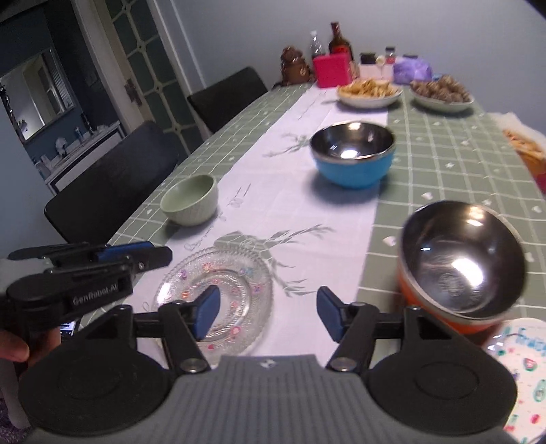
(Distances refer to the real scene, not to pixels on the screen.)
what is distance between point (263, 20) and point (409, 39) About 65.4 cm apart.
Looking at this photo, what's the depth of point (447, 100)? Maybe 46.5 cm.
Need the closer of point (487, 189) and point (263, 20) to the camera. That's point (487, 189).
What distance is point (155, 45) from the camera at? Roughly 128.0 cm from the viewpoint.
From the camera, how far is point (309, 194)? Roughly 39.3 cm.
I need the actual distance from point (447, 100) to point (319, 282), not the on-screen one. It's about 55.9 cm.
